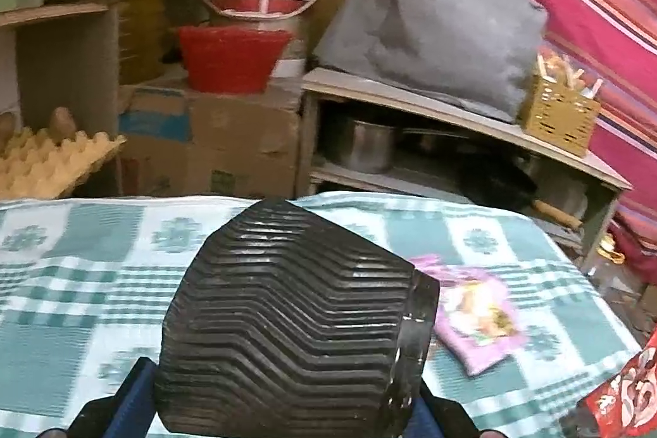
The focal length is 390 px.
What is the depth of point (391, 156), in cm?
85.9
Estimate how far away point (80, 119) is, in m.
0.67
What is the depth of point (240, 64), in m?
0.66
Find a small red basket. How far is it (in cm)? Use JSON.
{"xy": [224, 59], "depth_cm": 64.7}
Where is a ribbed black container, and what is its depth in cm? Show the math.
Location: (297, 331)
Opposite edges: (169, 307), (428, 343)
Size in pixels = √((428 - 169)² + (343 - 307)²) = 261 px
Physical size ≈ 7.3 cm
Distance from the camera = focal length × physical size / size in pixels = 390 × 7.3 / 261 = 10.9 cm
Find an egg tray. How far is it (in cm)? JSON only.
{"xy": [34, 165], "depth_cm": 56.0}
